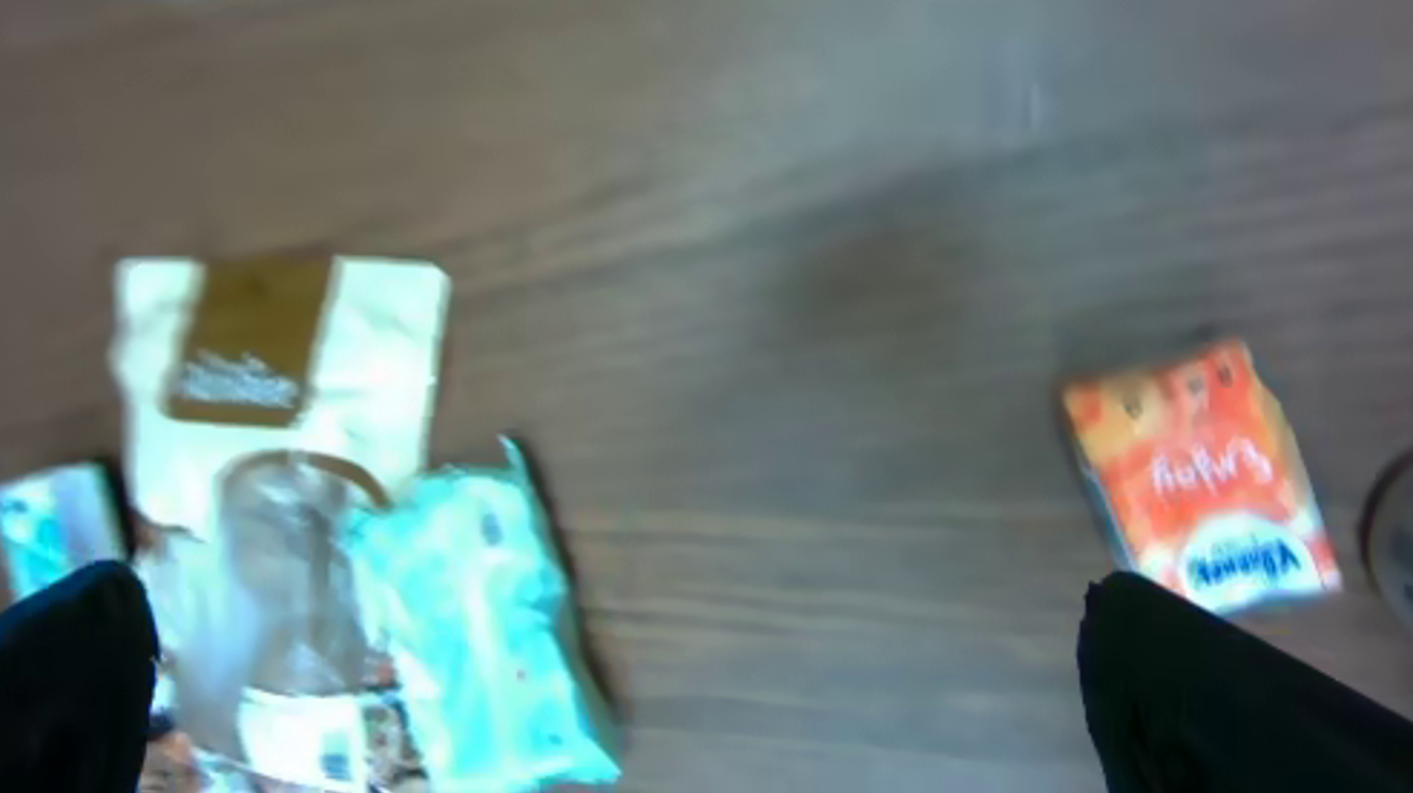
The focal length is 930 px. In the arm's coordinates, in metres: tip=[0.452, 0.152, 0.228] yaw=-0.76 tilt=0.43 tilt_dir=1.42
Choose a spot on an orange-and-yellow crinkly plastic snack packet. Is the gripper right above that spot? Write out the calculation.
Orange-and-yellow crinkly plastic snack packet: at (1193, 464)
Spot straight below the gripper: (813, 323)
Offset right in the image ≈ 0.112 m
Offset up in the image ≈ -0.033 m
Image right, in the arm's axes = (cos(yaw), sin(yaw)) = (cos(-0.76), sin(-0.76)) = (0.725, -0.689)
Image up, in the arm's axes = (-sin(yaw), cos(yaw)) = (0.689, 0.725)
Move = offset right · image right + offset up · image up = 0.112 · (0.725, -0.689) + (-0.033) · (0.689, 0.725) = (0.058, -0.101) m
New position = tip + move = (0.452, 0.152) + (0.058, -0.101) = (0.510, 0.051) m
Distance to move = √(0.058² + (-0.101)²) = 0.116 m
Lined up (within 0.02 m)? 0.116 ≥ 0.02, so no
